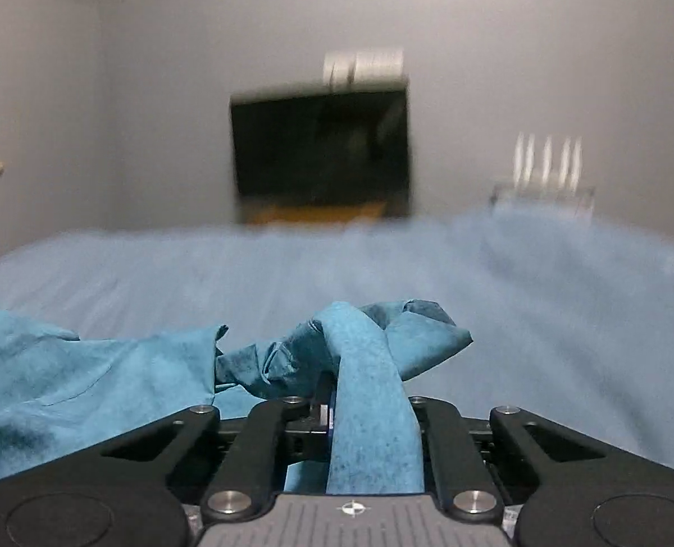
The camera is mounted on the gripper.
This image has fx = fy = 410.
Give the 3D distance separating the spot at pixel (x=247, y=88) and the spot at pixel (x=151, y=110).
[A] 38 cm
[B] 25 cm
[C] 16 cm
[D] 58 cm
Answer: D
Tell me the distance between the camera and the spot at pixel (x=628, y=149).
[A] 99 cm
[B] 148 cm
[C] 330 cm
[D] 221 cm
Answer: B
Say the depth of the spot at pixel (x=633, y=66).
[A] 285 cm
[B] 589 cm
[C] 67 cm
[D] 138 cm
Answer: D
Depth reading at the spot at pixel (x=151, y=110)?
[A] 137 cm
[B] 66 cm
[C] 198 cm
[D] 95 cm
Answer: C
Report the point-to-point distance between the spot at pixel (x=408, y=159) and the spot at pixel (x=98, y=193).
[A] 97 cm
[B] 53 cm
[C] 178 cm
[D] 327 cm
Answer: C
